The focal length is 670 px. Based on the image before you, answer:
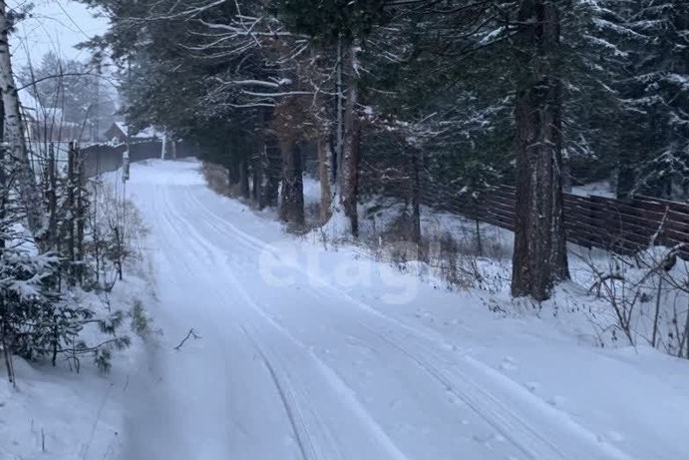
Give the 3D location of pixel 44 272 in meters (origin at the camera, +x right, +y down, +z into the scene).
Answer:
(-2.36, 0.34, 5.31)

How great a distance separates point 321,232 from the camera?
752 inches

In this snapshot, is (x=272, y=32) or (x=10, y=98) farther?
(x=272, y=32)

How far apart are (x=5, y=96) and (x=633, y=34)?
17.5m

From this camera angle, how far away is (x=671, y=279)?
26.2ft

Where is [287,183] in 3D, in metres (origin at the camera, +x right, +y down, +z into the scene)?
(-2.06, -1.69, 24.60)

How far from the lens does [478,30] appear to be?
33.1ft

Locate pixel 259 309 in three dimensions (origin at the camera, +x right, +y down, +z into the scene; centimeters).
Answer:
(-140, 132, 1106)

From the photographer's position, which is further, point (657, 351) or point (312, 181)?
point (312, 181)

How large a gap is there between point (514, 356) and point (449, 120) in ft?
49.6

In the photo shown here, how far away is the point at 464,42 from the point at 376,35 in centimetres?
325

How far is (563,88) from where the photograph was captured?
11212 mm

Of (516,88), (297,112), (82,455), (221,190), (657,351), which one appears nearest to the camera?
(82,455)

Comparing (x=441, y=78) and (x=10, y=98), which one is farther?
(x=441, y=78)

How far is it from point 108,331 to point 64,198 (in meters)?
3.85

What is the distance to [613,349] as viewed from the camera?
7.59 m

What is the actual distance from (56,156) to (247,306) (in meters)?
3.89

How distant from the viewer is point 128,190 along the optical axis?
39.8m

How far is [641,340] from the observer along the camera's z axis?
8.01 m

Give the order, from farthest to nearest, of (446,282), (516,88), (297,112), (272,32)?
(297,112)
(272,32)
(446,282)
(516,88)

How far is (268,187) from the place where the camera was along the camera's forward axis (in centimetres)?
2942

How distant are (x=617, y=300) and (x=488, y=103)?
405 inches

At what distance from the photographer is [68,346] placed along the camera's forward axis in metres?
6.25
